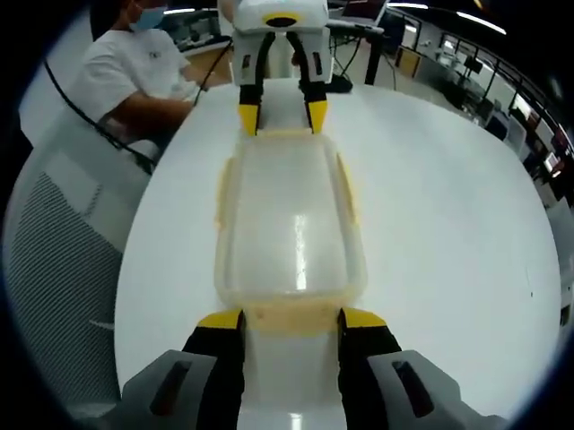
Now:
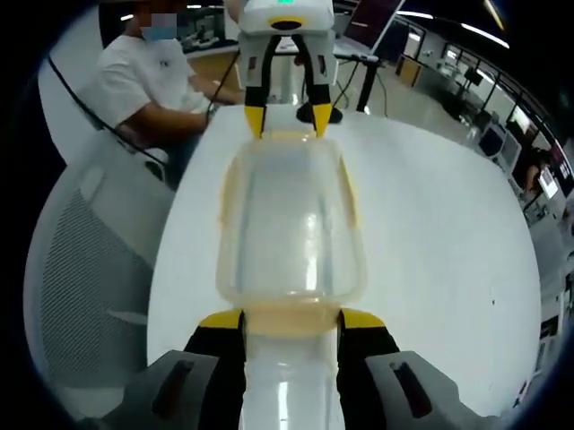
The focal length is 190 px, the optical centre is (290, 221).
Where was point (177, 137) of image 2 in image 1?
[164, 124]
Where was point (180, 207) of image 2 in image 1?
[151, 191]
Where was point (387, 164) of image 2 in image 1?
[408, 134]
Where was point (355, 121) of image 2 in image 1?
[364, 93]
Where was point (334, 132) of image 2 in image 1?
[343, 101]
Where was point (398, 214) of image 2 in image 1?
[433, 190]
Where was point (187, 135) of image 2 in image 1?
[177, 124]
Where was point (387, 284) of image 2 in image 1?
[432, 283]
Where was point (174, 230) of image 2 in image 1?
[141, 221]
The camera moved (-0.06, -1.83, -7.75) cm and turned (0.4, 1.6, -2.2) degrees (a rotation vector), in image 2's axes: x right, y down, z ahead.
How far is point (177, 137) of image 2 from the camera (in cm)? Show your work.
Same point in image 1: (164, 124)
Lens distortion: too large to triangulate
Estimated depth ~ 48.3 cm
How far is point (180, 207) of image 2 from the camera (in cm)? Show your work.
Same point in image 1: (151, 191)
Lens distortion: too large to triangulate
Estimated depth ~ 24.6 cm
